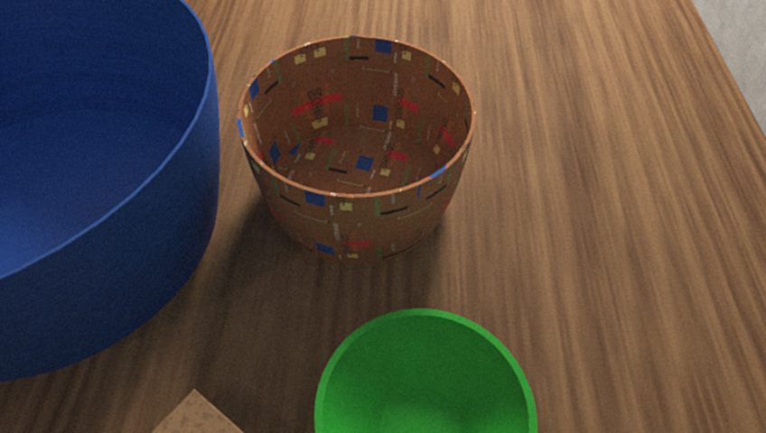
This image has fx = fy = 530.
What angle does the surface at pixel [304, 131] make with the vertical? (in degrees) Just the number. 12
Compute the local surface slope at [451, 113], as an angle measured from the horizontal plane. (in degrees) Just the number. 86
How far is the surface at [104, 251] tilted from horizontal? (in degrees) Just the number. 83
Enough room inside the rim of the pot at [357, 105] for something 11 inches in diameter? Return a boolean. False
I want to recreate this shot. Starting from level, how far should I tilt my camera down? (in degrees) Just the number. 53
